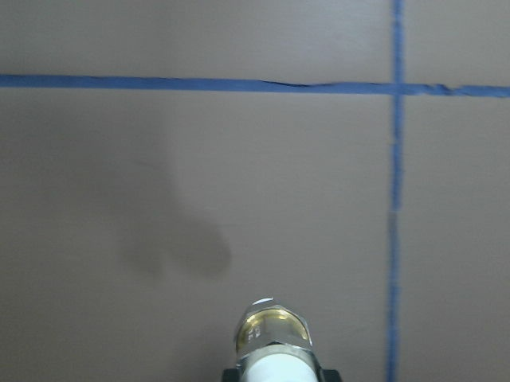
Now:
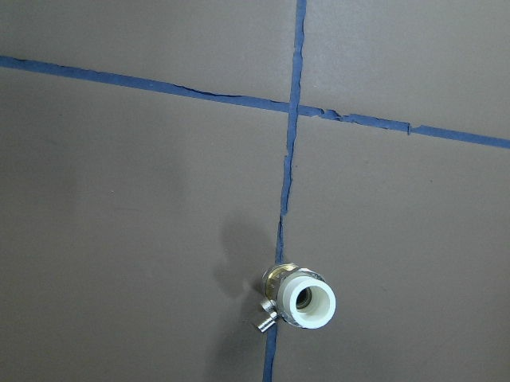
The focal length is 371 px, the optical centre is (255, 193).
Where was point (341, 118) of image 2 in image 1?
[451, 92]
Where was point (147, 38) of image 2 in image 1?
[228, 30]
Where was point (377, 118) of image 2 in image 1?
[492, 87]
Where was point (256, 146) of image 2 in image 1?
[359, 137]
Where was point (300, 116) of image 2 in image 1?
[404, 96]
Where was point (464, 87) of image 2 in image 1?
out of view
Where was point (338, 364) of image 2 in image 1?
[464, 362]
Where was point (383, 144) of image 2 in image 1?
[501, 117]
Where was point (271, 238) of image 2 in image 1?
[384, 237]
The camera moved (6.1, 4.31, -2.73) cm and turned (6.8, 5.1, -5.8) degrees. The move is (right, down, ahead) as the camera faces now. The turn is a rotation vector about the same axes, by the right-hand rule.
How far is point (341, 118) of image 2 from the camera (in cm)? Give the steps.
Same point in image 1: (451, 92)
Lens distortion: small
With the camera's turn undone = (451, 92) rotated by (-6.8, -5.1, 5.8) degrees = (413, 158)
Shift in x = 413 - 341 = 72 px
Pixels from centre = 413 - 255 = 158 px
Depth = (focal length * move right - pixels from centre * move ahead) / shift = (371 * 6.1 - 158 * (-2.73)) / 72 = (2263.1 - (-431.34)) / 72 = 2694.44 / 72 = 37.4 cm
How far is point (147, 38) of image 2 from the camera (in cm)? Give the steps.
Same point in image 1: (228, 30)
Lens distortion: small
With the camera's turn undone = (228, 30) rotated by (-6.8, -5.1, 5.8) degrees = (210, 76)
Shift in x = 210 - 147 = 63 px
Pixels from centre = 210 - 255 = -45 px
Depth = (focal length * move right - pixels from centre * move ahead) / shift = (371 * 6.1 - (-45) * (-2.73)) / 63 = (2263.1 - 122.85) / 63 = 2140.25 / 63 = 34.0 cm
